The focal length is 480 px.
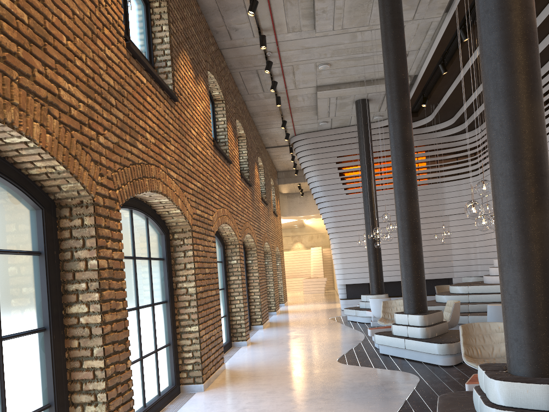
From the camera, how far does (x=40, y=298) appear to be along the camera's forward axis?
352cm

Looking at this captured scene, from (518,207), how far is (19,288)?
347cm

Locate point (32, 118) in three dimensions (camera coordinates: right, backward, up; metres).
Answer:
(-1.51, -3.08, 0.54)

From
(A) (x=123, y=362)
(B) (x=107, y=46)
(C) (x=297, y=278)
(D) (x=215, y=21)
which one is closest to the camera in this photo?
(A) (x=123, y=362)

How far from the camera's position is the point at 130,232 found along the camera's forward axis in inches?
213

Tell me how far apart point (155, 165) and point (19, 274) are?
2.30 m

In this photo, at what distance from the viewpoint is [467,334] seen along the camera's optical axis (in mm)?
5557

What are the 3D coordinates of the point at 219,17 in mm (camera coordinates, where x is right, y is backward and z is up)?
(-978, -9057, 3340)

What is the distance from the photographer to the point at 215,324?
24.2ft

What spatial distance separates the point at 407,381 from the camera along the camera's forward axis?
6040mm

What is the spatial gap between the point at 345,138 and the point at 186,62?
32.5 feet

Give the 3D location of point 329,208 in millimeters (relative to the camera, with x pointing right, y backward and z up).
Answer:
(1868, -16676, -95)

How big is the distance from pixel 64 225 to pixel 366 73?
32.2ft

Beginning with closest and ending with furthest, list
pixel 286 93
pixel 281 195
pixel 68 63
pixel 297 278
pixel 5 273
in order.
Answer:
pixel 5 273, pixel 68 63, pixel 286 93, pixel 281 195, pixel 297 278

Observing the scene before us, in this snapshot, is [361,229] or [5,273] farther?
[361,229]

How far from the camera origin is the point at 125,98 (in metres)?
4.75

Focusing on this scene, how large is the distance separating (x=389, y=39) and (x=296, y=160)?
42.1 feet

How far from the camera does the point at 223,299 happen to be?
9.99m

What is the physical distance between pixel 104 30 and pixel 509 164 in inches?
137

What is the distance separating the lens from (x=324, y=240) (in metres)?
37.0

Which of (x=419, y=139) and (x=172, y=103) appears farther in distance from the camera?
(x=419, y=139)

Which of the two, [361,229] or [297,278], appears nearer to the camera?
[361,229]

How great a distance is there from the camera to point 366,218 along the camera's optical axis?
13.1 metres
